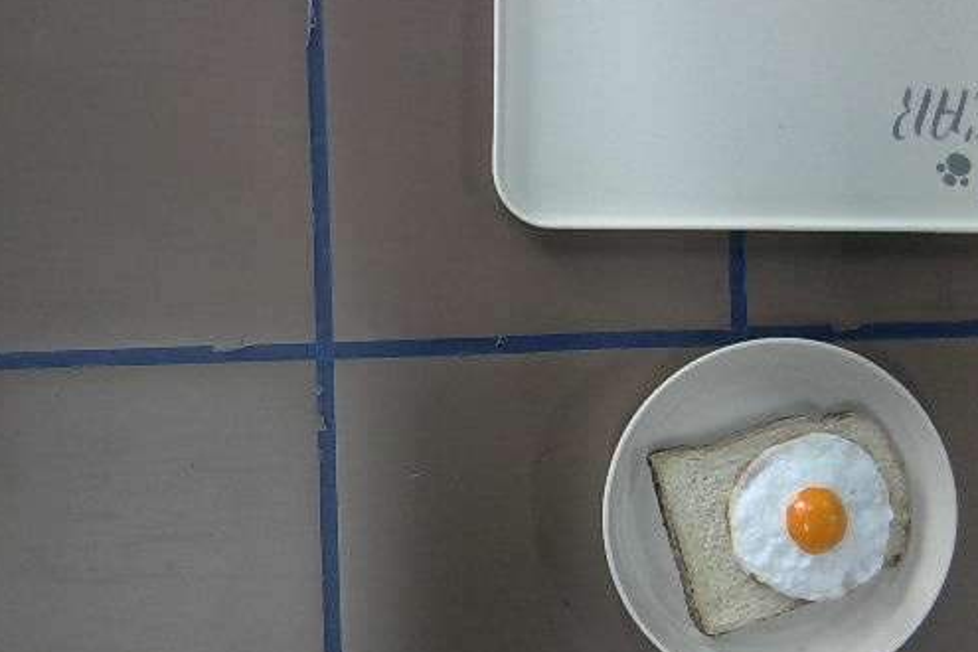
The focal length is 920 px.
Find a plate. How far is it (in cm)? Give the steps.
Position in the image: (751, 384)
Opposite edges: (603, 514), (955, 514)
Apparent span = 955 - 603 = 352 px
Actual span ~ 19.5 cm
Distance = focal length * actual span / apparent span = 920 * 19.5 / 352 = 51.0 cm
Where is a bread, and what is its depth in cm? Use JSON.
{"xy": [694, 479], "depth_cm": 51.0}
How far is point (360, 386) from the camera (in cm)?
52.8
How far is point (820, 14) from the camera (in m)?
0.522
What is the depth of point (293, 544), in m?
0.530
